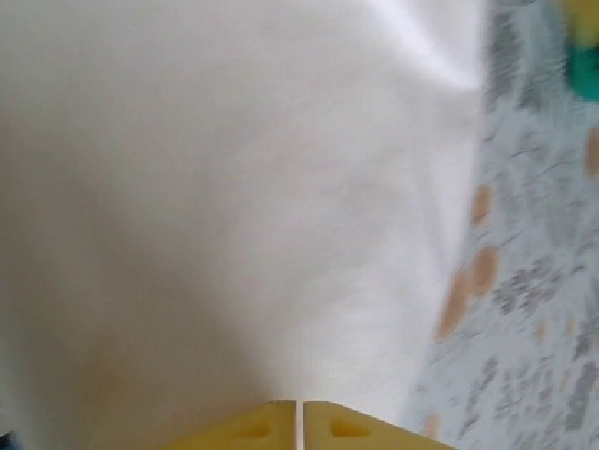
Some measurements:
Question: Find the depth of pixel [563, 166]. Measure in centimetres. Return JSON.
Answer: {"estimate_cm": 37.7}

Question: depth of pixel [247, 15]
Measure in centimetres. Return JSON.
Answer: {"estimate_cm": 15.8}

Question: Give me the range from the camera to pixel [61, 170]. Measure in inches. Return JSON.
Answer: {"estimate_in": 5.0}

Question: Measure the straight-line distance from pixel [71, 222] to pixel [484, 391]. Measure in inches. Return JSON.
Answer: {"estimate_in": 10.9}

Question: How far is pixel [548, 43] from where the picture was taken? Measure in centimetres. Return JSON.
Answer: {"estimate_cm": 33.7}

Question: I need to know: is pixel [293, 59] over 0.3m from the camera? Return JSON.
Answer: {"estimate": false}

